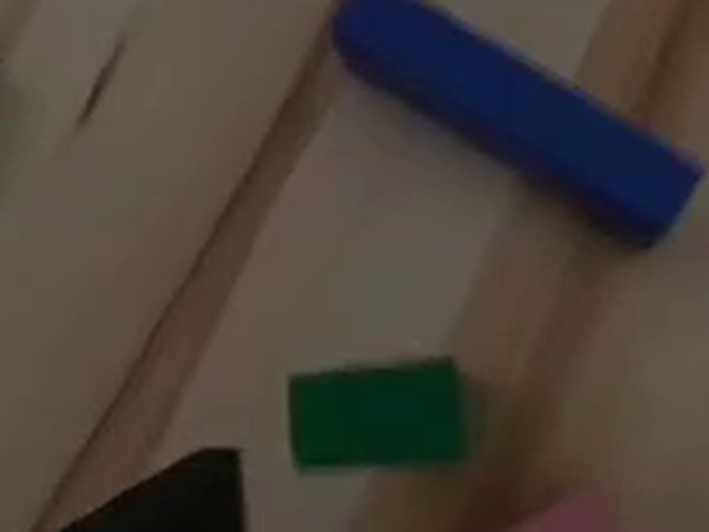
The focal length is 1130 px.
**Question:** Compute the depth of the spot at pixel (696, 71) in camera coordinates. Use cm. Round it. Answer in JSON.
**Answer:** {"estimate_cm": 24}

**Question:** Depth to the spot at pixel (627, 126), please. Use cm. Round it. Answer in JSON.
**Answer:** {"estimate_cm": 22}

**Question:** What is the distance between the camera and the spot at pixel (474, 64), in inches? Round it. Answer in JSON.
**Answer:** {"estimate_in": 9}

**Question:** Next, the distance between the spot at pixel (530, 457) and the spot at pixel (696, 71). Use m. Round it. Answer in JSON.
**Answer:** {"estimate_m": 0.09}

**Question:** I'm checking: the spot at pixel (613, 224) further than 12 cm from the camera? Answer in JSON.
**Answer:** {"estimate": true}

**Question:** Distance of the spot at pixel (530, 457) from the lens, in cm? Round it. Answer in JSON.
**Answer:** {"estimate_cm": 23}

